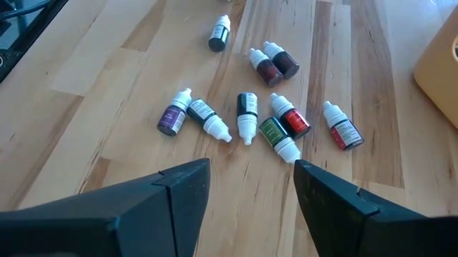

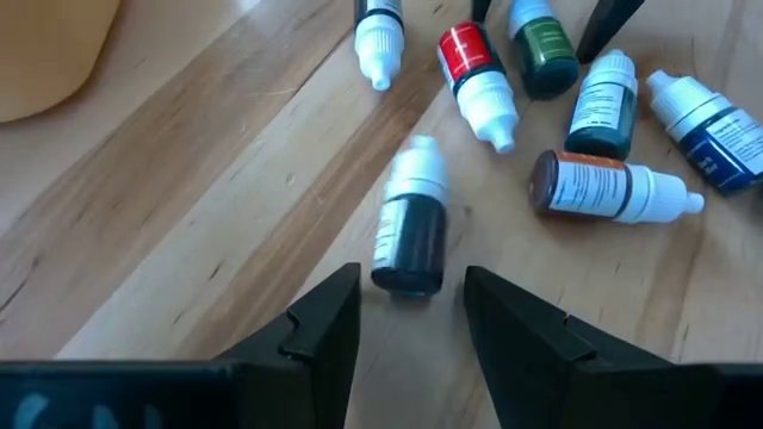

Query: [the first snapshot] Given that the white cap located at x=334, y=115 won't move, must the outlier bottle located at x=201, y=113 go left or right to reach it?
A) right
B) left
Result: A
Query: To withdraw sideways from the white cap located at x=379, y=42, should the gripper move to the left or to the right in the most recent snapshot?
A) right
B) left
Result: A
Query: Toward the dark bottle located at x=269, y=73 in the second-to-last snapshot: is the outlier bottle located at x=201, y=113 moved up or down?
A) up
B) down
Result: A
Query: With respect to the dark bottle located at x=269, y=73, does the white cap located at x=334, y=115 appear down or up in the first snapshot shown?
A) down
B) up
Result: A
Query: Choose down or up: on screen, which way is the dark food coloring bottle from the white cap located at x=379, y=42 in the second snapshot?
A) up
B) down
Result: B
